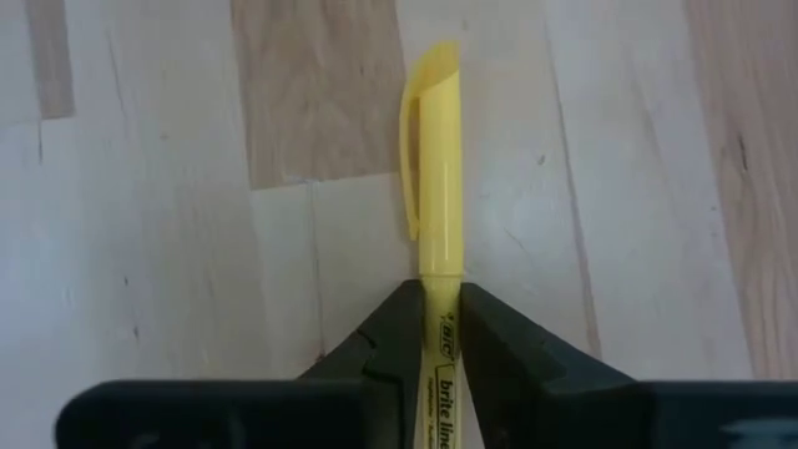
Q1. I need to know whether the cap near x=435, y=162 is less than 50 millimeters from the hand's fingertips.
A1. Yes

